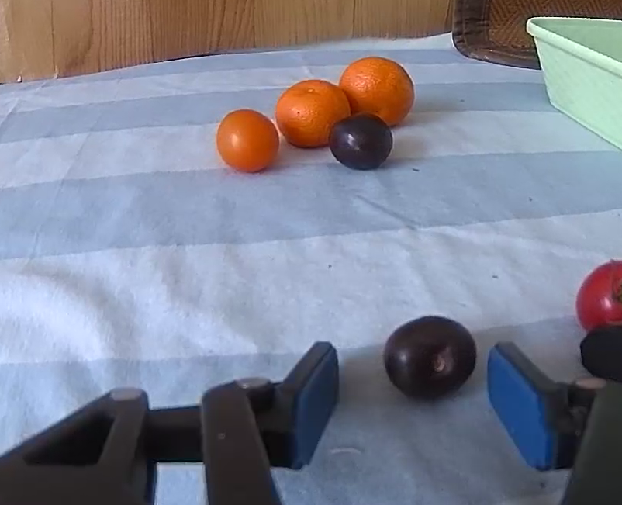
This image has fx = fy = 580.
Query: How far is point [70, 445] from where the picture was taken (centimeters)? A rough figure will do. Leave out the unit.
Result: 9
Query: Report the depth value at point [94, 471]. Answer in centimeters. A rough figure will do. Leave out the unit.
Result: 8
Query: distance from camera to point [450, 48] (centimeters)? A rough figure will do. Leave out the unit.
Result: 50
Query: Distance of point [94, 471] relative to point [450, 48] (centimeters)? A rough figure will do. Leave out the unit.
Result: 50
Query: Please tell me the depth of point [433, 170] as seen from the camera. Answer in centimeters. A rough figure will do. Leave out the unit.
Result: 27
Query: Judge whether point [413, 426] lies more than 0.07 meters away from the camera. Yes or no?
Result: yes
